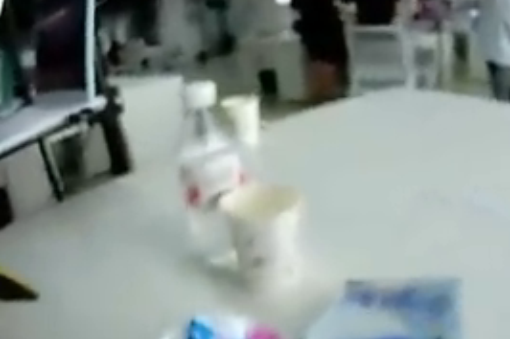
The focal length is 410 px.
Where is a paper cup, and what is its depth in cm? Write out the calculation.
Location: (261, 211)
Opposite edges: (254, 182), (285, 284)
Apparent size = sqrt((285 - 254)**2 + (284 - 182)**2) = 107 px
Actual size ~ 9.8 cm
Distance = focal length * actual size / apparent size = 410 * 9.8 / 107 = 37.6 cm
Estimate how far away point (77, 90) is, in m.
0.580
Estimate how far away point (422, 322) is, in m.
0.283
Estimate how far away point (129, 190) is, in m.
0.630
